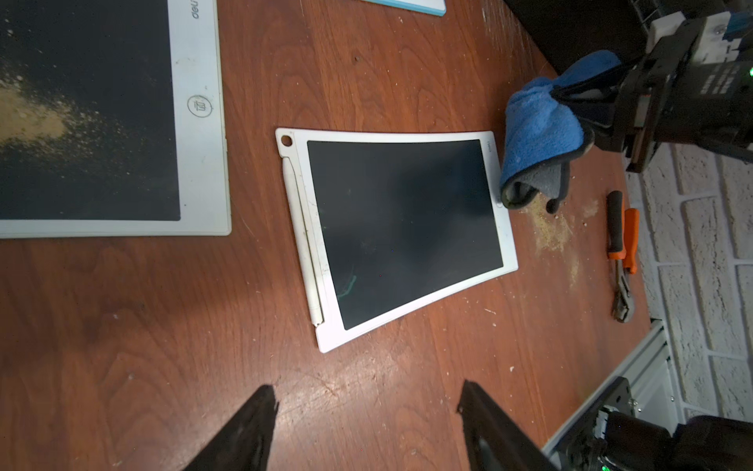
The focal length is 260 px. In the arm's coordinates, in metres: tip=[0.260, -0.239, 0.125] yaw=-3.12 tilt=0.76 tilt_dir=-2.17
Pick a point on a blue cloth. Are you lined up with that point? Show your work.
Blue cloth: at (545, 131)
Going straight down, the gripper lands at: (296, 335)
Offset right in the picture ≈ 0.223 m
Offset up in the picture ≈ 0.171 m
Picture right, in the arm's axes = (cos(yaw), sin(yaw)) = (cos(-3.12), sin(-3.12)) = (-1.000, -0.022)
Picture up, in the arm's axes = (-sin(yaw), cos(yaw)) = (0.022, -1.000)
Move = offset right × picture right + offset up × picture up = 0.223 × (-1.000, -0.022) + 0.171 × (0.022, -1.000) = (-0.219, -0.176) m
Target = tip + move = (0.260, -0.239) + (-0.219, -0.176) = (0.041, -0.415) m
Length of the move = √((-0.219)² + (-0.176)²) = 0.281 m
Lined up (within 0.02 m)? 0.281 ≥ 0.02, so no
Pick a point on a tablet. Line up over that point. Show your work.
Tablet: at (404, 231)
Going straight down, the gripper lands at: (296, 335)
Offset right in the picture ≈ 0.094 m
Offset up in the picture ≈ 0.077 m
Picture right, in the arm's axes = (cos(yaw), sin(yaw)) = (cos(-3.12), sin(-3.12)) = (-1.000, -0.022)
Picture up, in the arm's axes = (-sin(yaw), cos(yaw)) = (0.022, -1.000)
Move = offset right × picture right + offset up × picture up = 0.094 × (-1.000, -0.022) + 0.077 × (0.022, -1.000) = (-0.092, -0.079) m
Target = tip + move = (0.260, -0.239) + (-0.092, -0.079) = (0.168, -0.318) m
Length of the move = √((-0.092)² + (-0.079)²) = 0.121 m
Lined up before moving (within 0.02 m)? 0.121 ≥ 0.02, so no
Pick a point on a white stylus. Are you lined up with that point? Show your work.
White stylus: at (291, 185)
Going straight down, the gripper lands at: (296, 335)
Offset right in the picture ≈ -0.008 m
Offset up in the picture ≈ 0.101 m
Picture right, in the arm's axes = (cos(yaw), sin(yaw)) = (cos(-3.12), sin(-3.12)) = (-1.000, -0.022)
Picture up, in the arm's axes = (-sin(yaw), cos(yaw)) = (0.022, -1.000)
Move = offset right × picture right + offset up × picture up = -0.008 × (-1.000, -0.022) + 0.101 × (0.022, -1.000) = (0.010, -0.101) m
Target = tip + move = (0.260, -0.239) + (0.010, -0.101) = (0.270, -0.340) m
Length of the move = √(0.010² + (-0.101)²) = 0.101 m
Lined up (within 0.02 m)? 0.101 ≥ 0.02, so no
